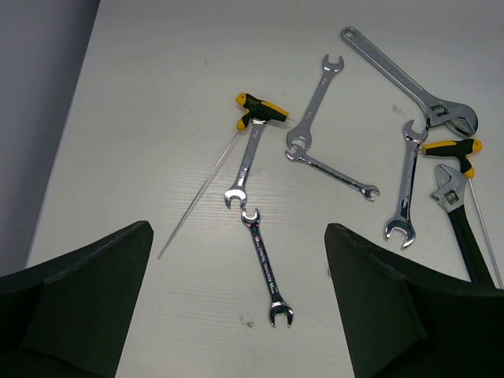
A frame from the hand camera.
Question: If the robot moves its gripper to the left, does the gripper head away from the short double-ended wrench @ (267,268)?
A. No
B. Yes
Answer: B

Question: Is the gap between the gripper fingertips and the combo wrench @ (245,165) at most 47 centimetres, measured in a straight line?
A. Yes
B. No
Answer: A

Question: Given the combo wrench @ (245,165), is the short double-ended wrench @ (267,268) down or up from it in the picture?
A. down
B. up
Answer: A

